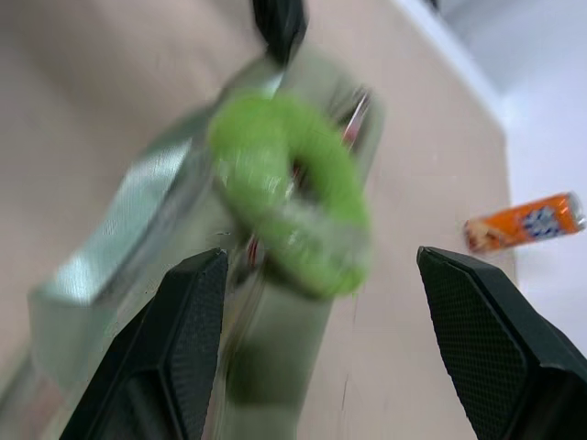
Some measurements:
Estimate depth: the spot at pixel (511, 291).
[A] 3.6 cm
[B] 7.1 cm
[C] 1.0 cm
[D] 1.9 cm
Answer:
B
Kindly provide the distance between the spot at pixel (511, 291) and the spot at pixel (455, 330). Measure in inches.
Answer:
0.7 in
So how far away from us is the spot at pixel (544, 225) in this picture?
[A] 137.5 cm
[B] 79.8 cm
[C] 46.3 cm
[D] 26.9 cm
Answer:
C
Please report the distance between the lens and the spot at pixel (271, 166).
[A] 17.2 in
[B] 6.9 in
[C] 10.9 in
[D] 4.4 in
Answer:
D
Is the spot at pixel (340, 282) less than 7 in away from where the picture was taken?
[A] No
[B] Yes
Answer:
B
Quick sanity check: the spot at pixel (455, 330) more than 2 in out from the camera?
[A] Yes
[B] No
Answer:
A
